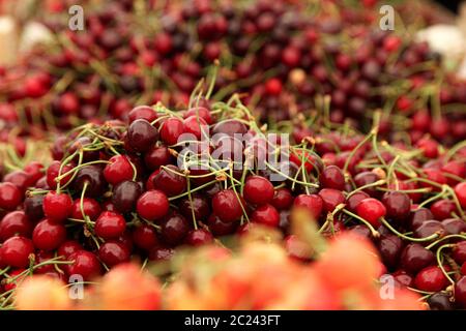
- Give me the direct distance from the spot at pixel column 132, row 277 to the cherry at column 416, row 258. Give it in millimeters. Spell it out.
- Two hundred thirty-two millimetres.
- Say how far the red cherry at column 83, row 265 is from the spot at pixel column 322, row 178. Give it in millimeters. Spell it out.
- One hundred seventy-one millimetres.
- Tell me the distance from the viewpoint to the cherry at column 416, row 258. Give it in millimeters. Spell it out.
- Five hundred eighty-two millimetres.
